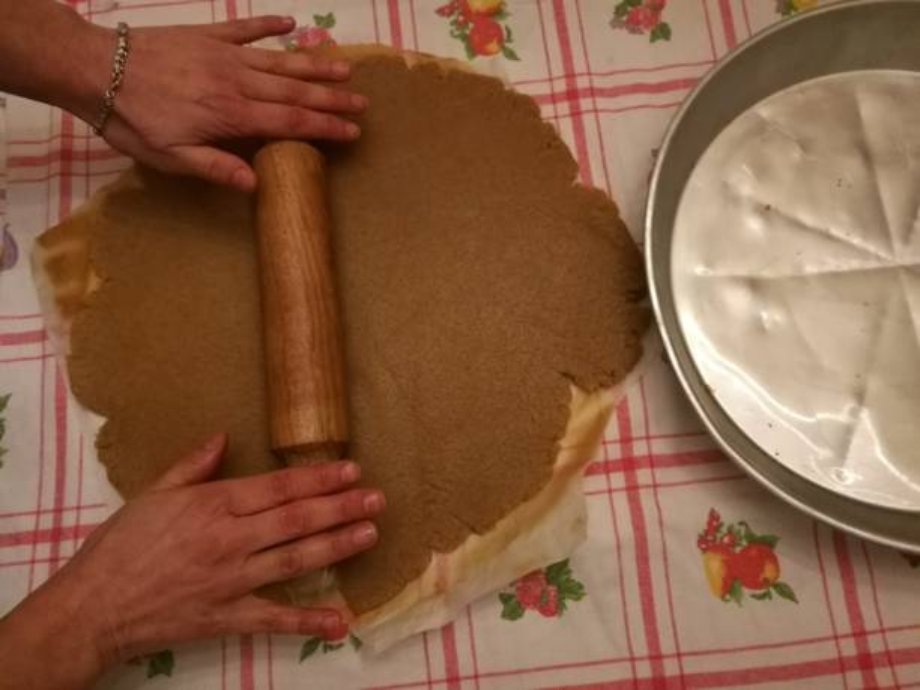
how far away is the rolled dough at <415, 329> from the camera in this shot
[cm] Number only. 86.4
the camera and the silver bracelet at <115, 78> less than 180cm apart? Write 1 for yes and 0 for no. 1
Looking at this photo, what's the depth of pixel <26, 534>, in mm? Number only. 859
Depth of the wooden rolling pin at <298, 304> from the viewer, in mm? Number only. 809
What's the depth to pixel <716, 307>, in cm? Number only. 86.2
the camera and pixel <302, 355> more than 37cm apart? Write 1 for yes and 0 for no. 1
